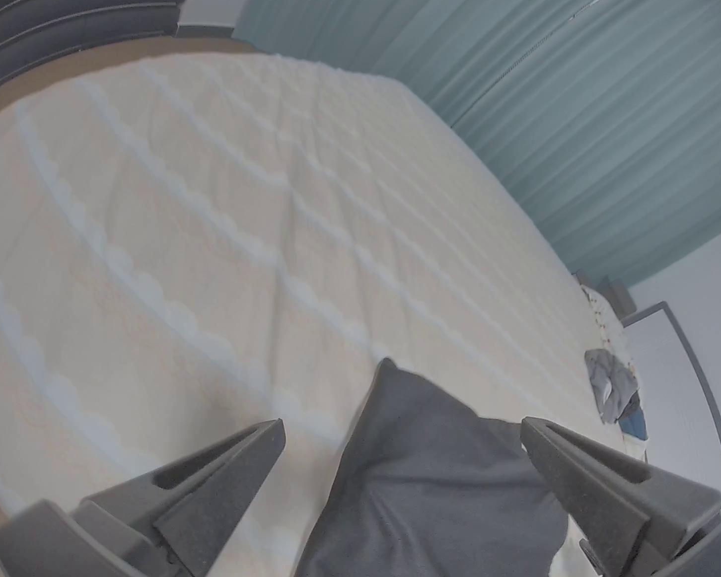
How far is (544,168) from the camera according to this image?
1129 millimetres

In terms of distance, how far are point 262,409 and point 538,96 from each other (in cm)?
161.2

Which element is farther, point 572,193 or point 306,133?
point 572,193

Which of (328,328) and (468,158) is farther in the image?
(468,158)

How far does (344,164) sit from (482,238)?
0.319 metres

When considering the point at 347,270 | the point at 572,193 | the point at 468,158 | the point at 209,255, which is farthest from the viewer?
the point at 572,193

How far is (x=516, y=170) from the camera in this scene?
47.63 inches

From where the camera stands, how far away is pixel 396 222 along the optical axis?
31.9 cm

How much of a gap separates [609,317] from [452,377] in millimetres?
1414

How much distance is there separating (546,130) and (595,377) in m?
1.245

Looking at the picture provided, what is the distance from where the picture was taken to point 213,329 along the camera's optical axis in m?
0.144

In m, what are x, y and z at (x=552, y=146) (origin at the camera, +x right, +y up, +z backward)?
(0.996, 0.785, -1.043)

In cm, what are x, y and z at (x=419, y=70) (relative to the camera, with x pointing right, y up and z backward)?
(26.6, 115.5, -109.2)

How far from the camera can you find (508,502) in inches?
6.80

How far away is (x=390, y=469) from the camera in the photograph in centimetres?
14.4

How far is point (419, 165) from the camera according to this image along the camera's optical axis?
1.595 feet

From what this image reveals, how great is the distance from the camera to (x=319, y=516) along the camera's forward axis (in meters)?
0.118

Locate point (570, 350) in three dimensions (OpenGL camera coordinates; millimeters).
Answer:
(539, -161, -522)

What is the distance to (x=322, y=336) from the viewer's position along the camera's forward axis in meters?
0.183

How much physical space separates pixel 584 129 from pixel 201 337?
1.694 m

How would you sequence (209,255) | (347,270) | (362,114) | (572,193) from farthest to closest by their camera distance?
(572,193) → (362,114) → (347,270) → (209,255)

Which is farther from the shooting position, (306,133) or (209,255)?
(306,133)

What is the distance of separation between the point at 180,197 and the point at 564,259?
1.918m
